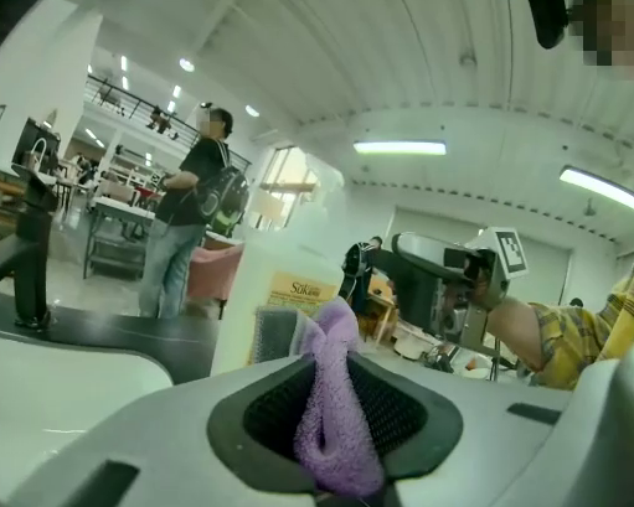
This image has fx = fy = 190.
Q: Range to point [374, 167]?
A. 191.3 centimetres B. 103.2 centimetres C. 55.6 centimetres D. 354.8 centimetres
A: D. 354.8 centimetres
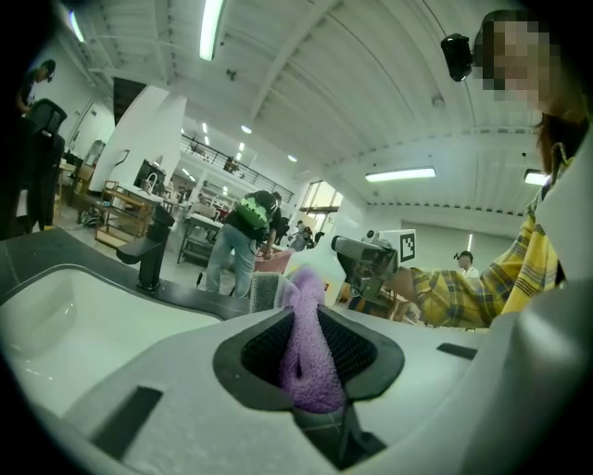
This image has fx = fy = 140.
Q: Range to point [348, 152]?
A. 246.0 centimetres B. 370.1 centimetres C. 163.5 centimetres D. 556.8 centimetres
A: A. 246.0 centimetres
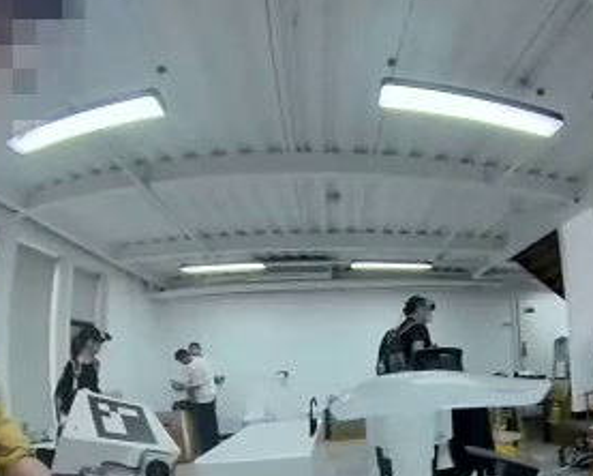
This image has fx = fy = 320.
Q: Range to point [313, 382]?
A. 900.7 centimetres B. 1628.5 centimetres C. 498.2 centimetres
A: C. 498.2 centimetres
